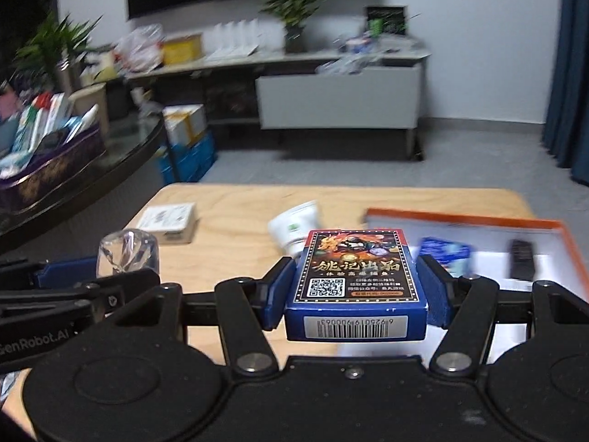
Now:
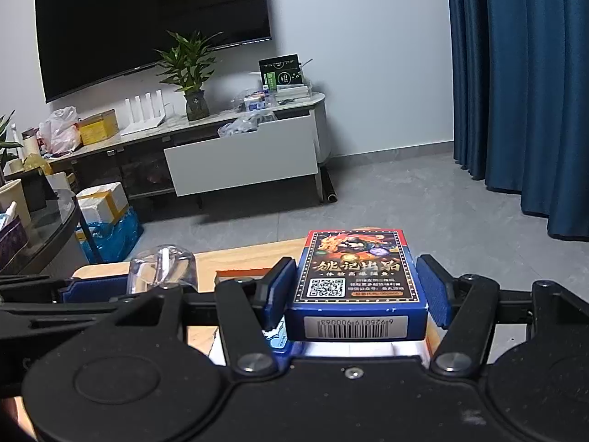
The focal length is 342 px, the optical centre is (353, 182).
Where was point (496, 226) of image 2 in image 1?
[577, 216]
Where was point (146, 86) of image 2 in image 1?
[241, 14]
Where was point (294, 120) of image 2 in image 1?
[398, 71]
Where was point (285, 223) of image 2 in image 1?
[370, 172]
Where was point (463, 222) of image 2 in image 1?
[547, 206]
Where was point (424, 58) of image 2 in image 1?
[528, 34]
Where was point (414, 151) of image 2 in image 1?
[504, 125]
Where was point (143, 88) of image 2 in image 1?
[237, 15]
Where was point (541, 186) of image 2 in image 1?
out of view
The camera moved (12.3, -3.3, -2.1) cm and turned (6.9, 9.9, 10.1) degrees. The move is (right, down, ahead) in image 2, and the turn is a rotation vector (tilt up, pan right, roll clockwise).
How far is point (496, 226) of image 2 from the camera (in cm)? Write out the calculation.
Same point in image 1: (577, 216)
Lens distortion: too large to triangulate
Estimated depth ~ 120.9 cm
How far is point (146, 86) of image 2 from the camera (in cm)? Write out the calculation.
Same point in image 1: (241, 14)
Lens distortion: too large to triangulate
Estimated depth ~ 150.9 cm
